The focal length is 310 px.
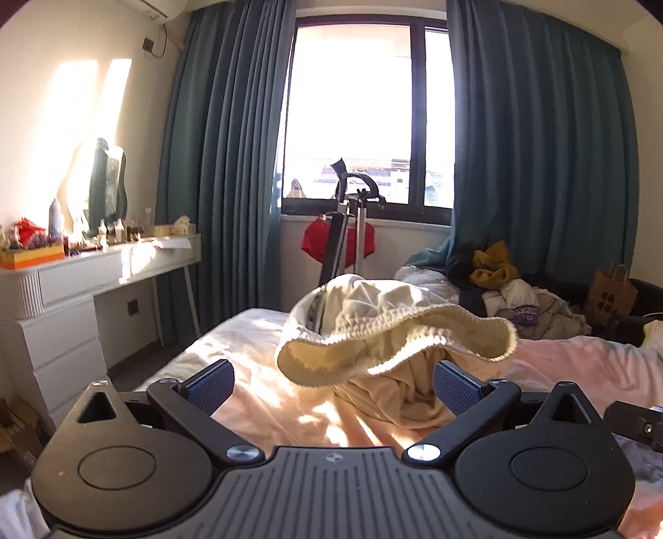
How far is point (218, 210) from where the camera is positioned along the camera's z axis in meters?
1.91

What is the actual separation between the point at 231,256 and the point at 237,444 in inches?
79.27

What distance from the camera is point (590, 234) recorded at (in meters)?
1.55

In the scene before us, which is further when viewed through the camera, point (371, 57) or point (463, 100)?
point (371, 57)

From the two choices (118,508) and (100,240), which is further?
(100,240)

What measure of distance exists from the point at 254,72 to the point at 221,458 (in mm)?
2271

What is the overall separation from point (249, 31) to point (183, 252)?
1689 millimetres

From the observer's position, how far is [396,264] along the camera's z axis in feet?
6.19

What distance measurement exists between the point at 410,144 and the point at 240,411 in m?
1.94

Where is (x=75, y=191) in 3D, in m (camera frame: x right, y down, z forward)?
(-1.351, -0.518, 1.163)

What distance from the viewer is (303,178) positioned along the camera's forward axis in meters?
2.00

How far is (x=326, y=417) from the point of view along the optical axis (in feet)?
1.36

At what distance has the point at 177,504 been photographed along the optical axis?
1.68 inches

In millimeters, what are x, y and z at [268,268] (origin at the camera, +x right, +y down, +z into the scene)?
(-402, -138, 1932)

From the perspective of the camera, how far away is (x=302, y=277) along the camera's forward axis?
6.673 ft

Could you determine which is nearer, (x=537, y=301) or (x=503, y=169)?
(x=537, y=301)

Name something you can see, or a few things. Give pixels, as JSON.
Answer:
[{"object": "bright window", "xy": [352, 104]}, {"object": "orange box", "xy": [33, 255]}, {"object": "ribbed knit waistband", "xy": [398, 353]}]

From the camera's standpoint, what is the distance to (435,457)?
0.200 ft
